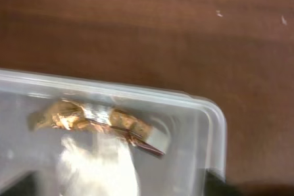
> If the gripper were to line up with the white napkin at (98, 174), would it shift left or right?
Left
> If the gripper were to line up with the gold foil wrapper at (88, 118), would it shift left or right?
Left
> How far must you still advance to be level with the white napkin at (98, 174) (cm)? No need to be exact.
13cm
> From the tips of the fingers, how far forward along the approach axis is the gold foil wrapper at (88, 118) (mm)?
141mm
